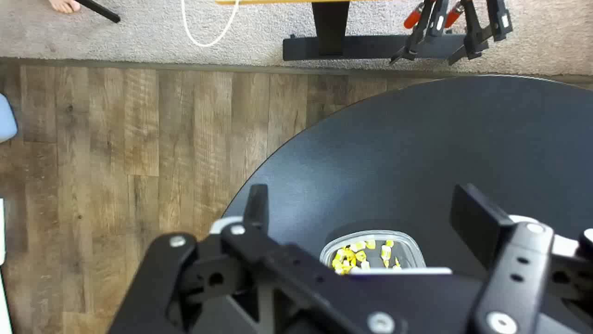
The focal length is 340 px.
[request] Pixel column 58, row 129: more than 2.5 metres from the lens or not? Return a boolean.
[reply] false
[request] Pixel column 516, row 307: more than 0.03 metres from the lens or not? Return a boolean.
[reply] true
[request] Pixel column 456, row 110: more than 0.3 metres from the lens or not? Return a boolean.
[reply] true
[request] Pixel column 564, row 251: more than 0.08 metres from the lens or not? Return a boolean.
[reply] true
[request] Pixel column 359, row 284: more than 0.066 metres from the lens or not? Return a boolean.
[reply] true
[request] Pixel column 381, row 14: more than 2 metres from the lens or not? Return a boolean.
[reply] false
